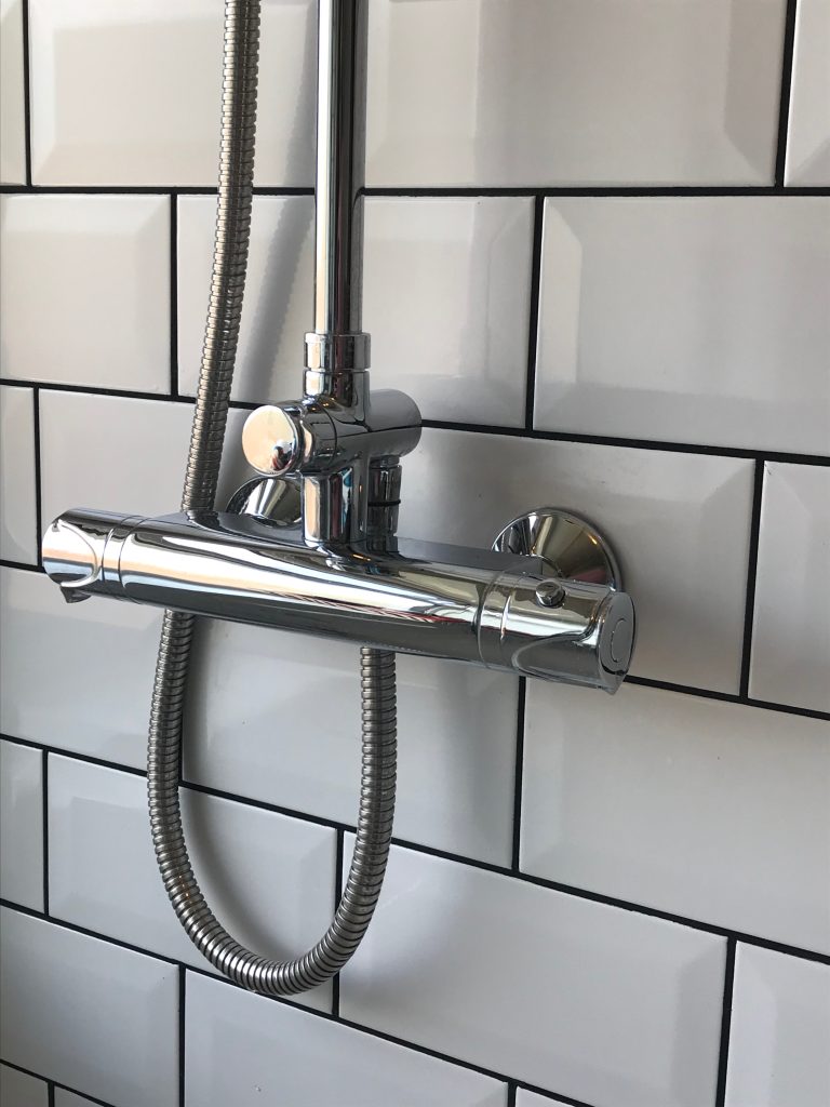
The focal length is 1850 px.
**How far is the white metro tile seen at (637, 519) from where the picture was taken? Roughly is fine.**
Close to 83 cm.

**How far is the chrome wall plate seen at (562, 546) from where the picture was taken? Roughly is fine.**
Close to 83 cm.

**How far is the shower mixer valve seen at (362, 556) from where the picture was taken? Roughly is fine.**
Close to 78 cm.

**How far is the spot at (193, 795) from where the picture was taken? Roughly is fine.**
Close to 98 cm.

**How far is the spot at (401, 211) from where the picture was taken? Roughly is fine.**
Close to 86 cm.

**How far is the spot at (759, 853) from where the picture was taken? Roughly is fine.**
Close to 82 cm.

